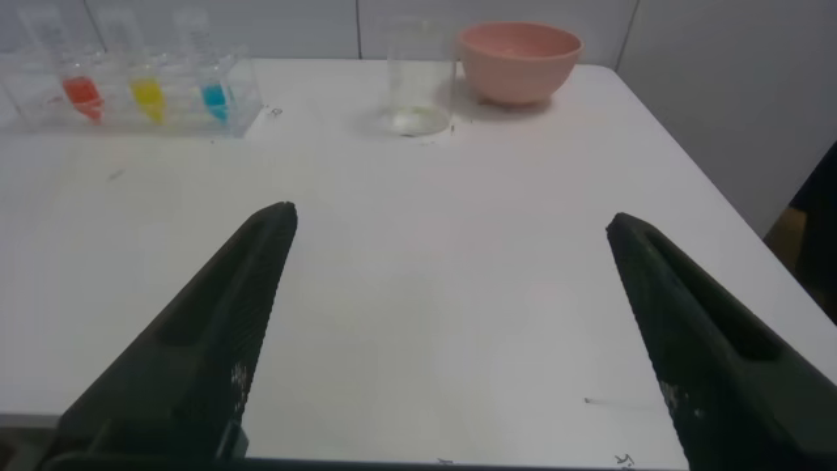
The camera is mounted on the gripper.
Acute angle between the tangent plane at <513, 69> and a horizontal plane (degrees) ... 72
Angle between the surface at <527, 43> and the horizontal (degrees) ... 63
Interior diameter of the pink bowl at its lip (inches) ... 5.6
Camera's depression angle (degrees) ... 41
